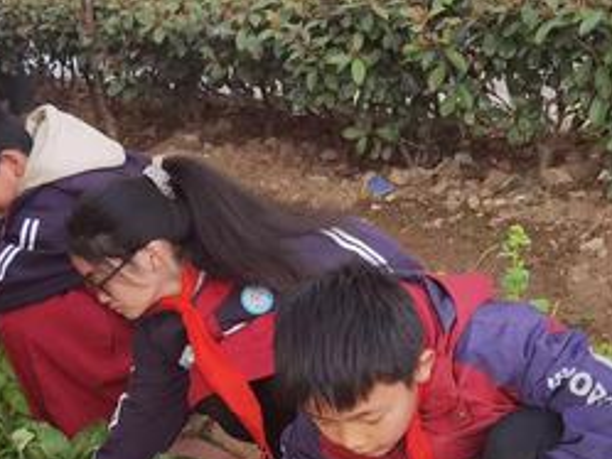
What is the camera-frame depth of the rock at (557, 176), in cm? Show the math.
Edges: (536, 179), (574, 179)
Physical size parallel to the image plane: about 14.3 cm
Size in pixels = 574 - 536 = 38 px
Focal length: about 1170 px
Distance = focal length * physical size / size in pixels = 1170 * 14.3 / 38 = 440.3 cm
